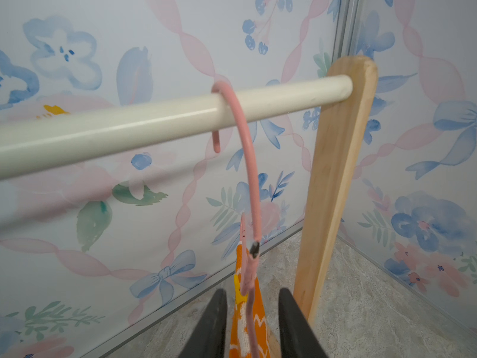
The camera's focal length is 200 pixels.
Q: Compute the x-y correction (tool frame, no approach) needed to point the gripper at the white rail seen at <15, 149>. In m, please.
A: left 0.06 metres / up 0.07 metres
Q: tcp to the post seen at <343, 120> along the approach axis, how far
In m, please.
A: 0.06 metres
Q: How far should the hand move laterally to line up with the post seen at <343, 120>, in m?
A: right 0.05 metres
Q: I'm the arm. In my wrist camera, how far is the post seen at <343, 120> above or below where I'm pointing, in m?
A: up 0.07 metres
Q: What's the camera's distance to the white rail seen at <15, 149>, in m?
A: 0.05 metres
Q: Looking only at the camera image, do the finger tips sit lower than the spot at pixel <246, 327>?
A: no
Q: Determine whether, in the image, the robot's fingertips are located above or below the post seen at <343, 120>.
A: below
